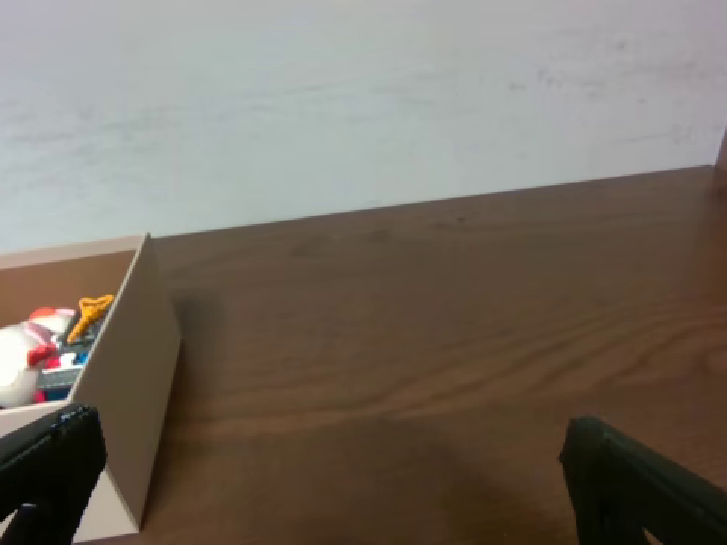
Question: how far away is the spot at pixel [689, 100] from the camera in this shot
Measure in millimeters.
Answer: ~618 mm.

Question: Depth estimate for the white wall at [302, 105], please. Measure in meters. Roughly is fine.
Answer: ~0.55 m.

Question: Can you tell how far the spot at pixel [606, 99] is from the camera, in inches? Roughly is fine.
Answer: ~24 in.

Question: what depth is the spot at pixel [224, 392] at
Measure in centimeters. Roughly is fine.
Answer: ~36 cm.

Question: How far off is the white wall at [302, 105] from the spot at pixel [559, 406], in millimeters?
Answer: ~402 mm.

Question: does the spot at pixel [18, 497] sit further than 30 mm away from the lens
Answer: Yes.

